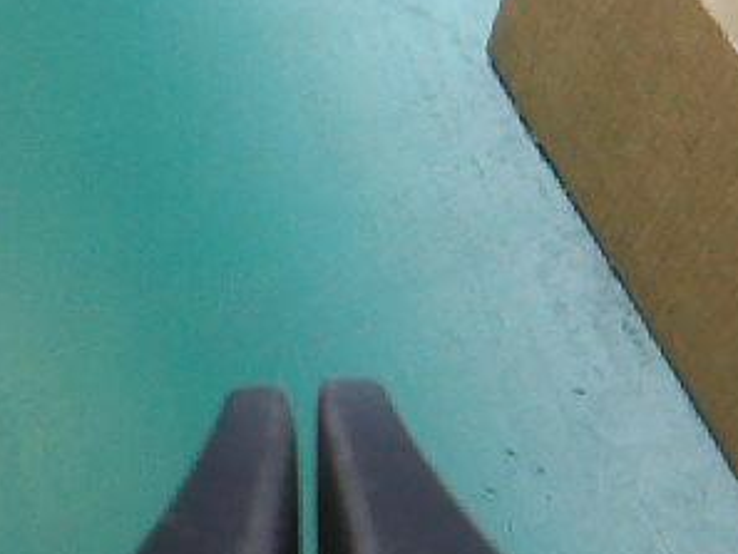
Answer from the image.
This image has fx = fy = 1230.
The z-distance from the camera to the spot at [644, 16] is 366 mm.
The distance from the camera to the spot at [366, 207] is 455 mm.
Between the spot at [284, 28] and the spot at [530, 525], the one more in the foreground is the spot at [530, 525].
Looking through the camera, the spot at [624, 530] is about 386 mm away.
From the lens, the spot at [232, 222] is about 468 mm away.
